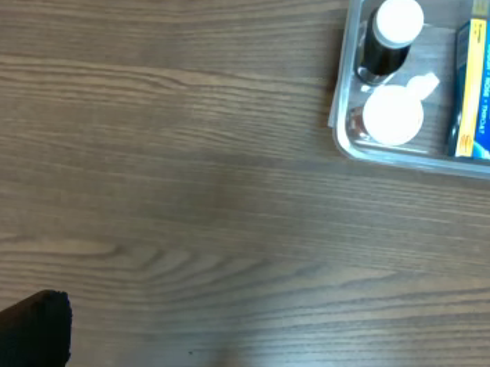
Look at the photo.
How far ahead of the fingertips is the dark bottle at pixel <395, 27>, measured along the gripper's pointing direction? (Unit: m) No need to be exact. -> 0.22
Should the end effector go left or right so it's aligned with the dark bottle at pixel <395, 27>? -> right
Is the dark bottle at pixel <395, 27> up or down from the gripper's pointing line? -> up
